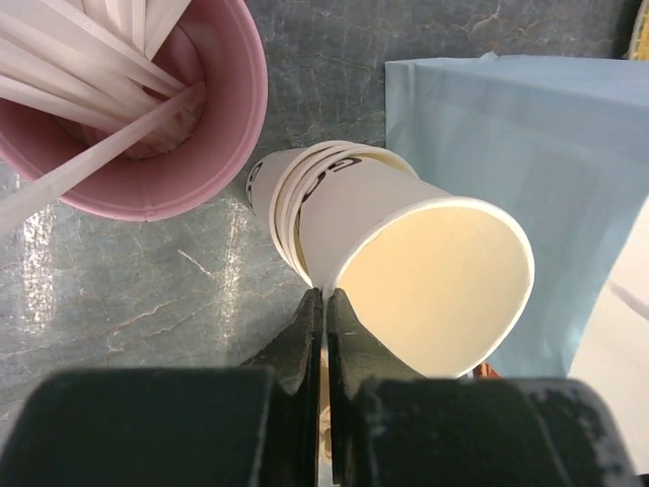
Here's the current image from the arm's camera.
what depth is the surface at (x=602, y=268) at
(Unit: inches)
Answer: 5.8 in
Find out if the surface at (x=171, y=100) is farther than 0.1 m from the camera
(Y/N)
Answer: Y
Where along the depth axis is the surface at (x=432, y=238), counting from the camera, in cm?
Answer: 19.3 cm
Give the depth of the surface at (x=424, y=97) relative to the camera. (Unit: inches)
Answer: 11.3 in
